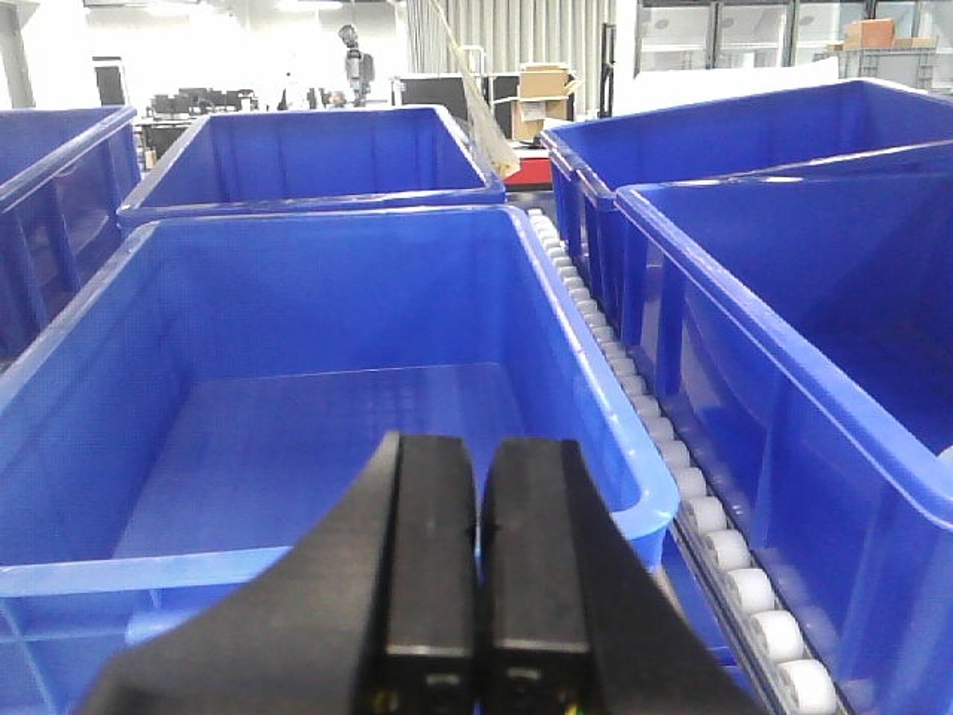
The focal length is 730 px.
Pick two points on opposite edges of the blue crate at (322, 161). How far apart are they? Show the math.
Physical span ≈ 33.9 cm
Edge pixels: (147, 175), (469, 150)
Span in the image = √((469 - 147)² + (175 - 150)²) = 323 px
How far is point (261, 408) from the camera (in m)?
0.641
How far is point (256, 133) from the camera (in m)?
1.025
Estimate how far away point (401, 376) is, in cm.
68.1
